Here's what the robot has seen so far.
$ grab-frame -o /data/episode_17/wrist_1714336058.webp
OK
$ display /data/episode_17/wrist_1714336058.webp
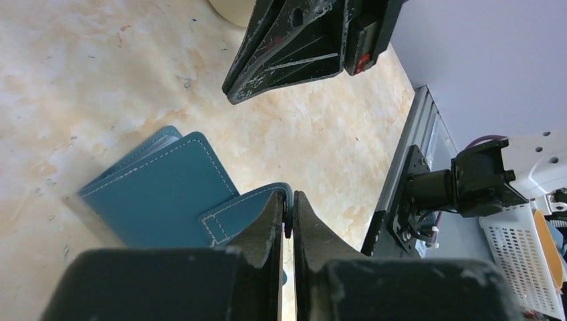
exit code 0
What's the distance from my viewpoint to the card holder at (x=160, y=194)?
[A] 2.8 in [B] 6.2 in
B
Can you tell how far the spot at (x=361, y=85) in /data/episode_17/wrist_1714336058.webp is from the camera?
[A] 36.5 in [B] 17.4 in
B
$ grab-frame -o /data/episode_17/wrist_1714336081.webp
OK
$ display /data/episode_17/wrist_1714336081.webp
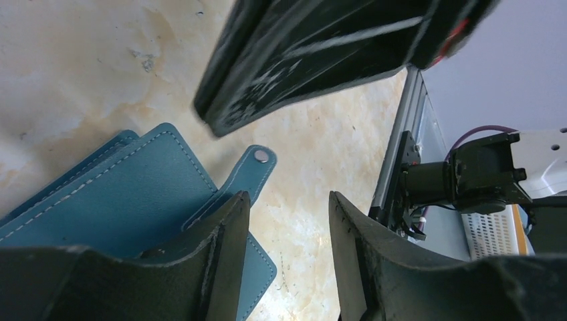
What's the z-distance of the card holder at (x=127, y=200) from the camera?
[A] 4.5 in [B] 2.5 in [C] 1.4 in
A
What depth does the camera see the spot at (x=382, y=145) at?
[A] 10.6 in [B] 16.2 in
B
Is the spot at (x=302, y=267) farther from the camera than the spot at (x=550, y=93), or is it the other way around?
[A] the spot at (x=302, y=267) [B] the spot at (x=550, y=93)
B
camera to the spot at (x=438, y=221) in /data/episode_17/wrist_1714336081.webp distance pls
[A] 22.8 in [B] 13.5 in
A
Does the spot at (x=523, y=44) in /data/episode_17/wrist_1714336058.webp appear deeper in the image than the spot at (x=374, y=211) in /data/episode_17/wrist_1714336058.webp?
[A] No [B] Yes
B
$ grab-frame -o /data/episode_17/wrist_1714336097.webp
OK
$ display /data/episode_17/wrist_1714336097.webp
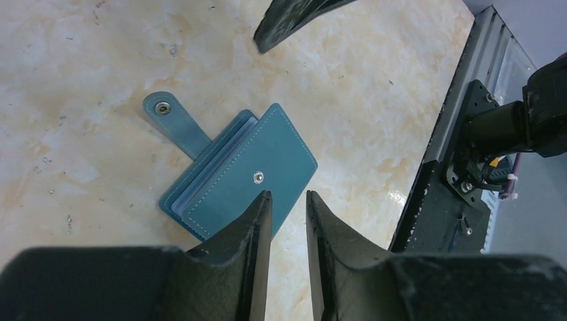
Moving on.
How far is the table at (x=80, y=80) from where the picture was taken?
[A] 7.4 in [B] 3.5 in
A
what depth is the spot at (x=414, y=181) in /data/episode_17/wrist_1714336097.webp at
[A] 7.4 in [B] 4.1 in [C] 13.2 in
C
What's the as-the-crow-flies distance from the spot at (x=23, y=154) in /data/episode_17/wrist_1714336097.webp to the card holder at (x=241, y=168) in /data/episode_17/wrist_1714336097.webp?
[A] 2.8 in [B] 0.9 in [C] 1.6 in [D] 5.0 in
D
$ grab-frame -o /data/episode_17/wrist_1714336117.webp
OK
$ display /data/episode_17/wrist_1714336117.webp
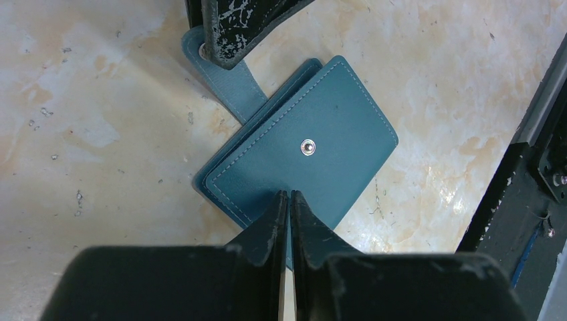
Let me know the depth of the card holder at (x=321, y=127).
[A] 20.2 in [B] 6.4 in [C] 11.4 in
B
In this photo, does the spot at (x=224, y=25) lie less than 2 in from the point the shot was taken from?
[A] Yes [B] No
B
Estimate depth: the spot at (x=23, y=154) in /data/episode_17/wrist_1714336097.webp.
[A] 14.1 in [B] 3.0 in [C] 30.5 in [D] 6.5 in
D
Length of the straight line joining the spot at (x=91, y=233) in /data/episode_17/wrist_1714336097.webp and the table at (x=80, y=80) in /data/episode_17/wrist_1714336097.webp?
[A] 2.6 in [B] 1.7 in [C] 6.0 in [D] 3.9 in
D
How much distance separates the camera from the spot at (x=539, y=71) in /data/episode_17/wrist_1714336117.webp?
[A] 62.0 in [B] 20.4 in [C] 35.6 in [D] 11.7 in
D
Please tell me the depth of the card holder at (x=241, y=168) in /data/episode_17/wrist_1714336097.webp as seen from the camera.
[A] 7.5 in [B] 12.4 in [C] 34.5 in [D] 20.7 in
A
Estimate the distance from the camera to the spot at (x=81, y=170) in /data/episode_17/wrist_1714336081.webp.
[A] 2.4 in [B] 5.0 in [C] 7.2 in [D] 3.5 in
B
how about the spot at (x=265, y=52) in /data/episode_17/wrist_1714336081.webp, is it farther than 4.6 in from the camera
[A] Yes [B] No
B
